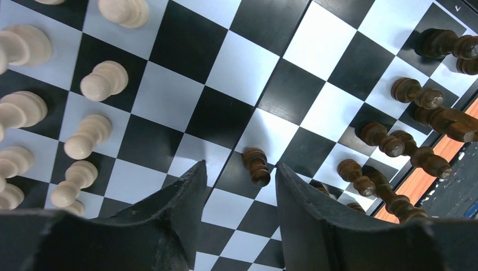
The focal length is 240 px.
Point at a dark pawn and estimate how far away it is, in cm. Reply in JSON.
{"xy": [254, 159], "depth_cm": 15.1}
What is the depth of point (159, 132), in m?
0.14
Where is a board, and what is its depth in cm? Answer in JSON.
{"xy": [266, 74], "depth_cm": 13.8}
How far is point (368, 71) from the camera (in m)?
0.15
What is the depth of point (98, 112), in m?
0.13
